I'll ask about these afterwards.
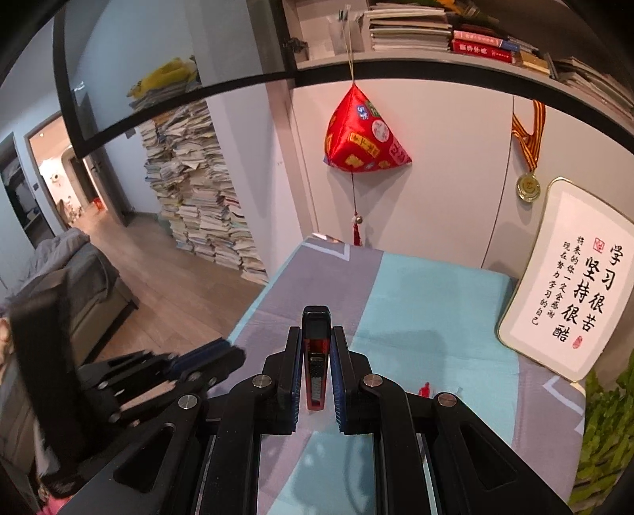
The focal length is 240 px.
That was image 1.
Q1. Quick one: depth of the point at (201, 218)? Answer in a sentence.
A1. From the lens, the point at (201, 218) is about 1.165 m away.

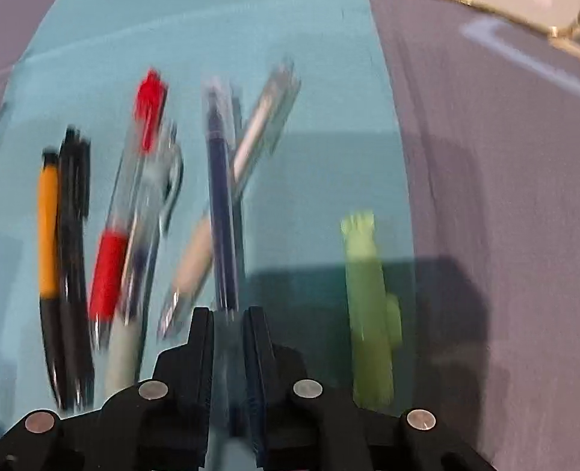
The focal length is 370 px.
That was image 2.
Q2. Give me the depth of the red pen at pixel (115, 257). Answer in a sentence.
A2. The estimated depth of the red pen at pixel (115, 257) from the camera is 0.138 m.

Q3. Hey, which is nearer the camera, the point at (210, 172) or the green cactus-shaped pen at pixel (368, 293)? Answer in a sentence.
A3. In the comparison between the point at (210, 172) and the green cactus-shaped pen at pixel (368, 293), the closer to the camera is the green cactus-shaped pen at pixel (368, 293).

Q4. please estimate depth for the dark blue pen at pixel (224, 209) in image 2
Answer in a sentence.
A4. The dark blue pen at pixel (224, 209) in image 2 is at a depth of 0.141 m.

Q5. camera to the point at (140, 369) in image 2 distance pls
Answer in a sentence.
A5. From the lens, the point at (140, 369) in image 2 is about 0.129 m away.

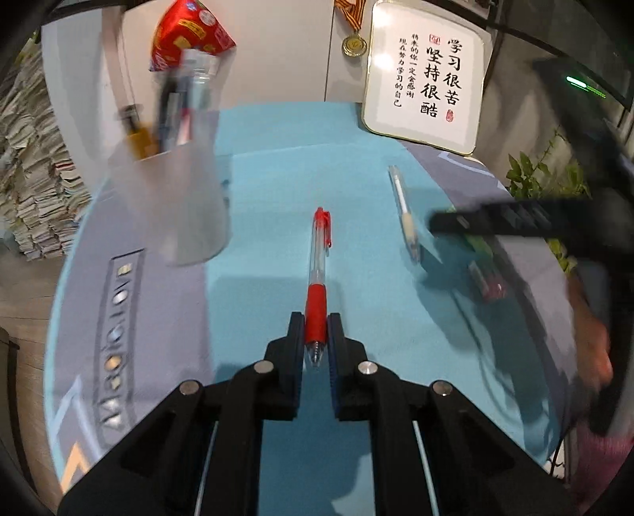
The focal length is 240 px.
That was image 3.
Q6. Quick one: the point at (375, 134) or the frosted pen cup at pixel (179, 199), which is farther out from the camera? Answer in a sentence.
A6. Checking the frosted pen cup at pixel (179, 199) against the point at (375, 134), the farther from the camera turns out to be the point at (375, 134).

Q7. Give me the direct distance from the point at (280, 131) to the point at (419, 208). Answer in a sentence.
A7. The vector from the point at (280, 131) to the point at (419, 208) has a length of 0.209 m.

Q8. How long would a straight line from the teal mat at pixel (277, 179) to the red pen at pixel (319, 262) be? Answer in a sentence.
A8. The 3D distance between the teal mat at pixel (277, 179) and the red pen at pixel (319, 262) comes to 0.122 m.

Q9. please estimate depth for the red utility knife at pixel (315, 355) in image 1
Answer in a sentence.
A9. Measured from the camera, the red utility knife at pixel (315, 355) in image 1 is 0.120 m away.

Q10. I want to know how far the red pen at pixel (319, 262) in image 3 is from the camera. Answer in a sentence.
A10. The red pen at pixel (319, 262) in image 3 is at a depth of 0.154 m.

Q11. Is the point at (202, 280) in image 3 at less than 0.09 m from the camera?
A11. no

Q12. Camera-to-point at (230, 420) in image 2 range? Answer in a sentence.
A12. The point at (230, 420) in image 2 sits 0.120 m from the camera.

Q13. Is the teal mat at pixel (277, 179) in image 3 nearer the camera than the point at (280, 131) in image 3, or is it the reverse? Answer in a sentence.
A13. Between the point at (280, 131) in image 3 and the teal mat at pixel (277, 179) in image 3, the nearer to the camera turns out to be the teal mat at pixel (277, 179) in image 3.

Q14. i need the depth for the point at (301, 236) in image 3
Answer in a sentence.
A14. From the look of it, the point at (301, 236) in image 3 is 0.193 m from the camera.

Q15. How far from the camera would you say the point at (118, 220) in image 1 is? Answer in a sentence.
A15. The camera sees the point at (118, 220) in image 1 at a depth of 2.448 m.

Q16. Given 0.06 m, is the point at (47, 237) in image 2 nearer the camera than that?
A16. no

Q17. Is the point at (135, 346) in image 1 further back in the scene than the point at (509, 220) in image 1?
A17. yes

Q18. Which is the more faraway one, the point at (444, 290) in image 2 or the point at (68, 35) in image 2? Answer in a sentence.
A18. Of the point at (444, 290) in image 2 and the point at (68, 35) in image 2, the one farther from the camera is the point at (68, 35) in image 2.

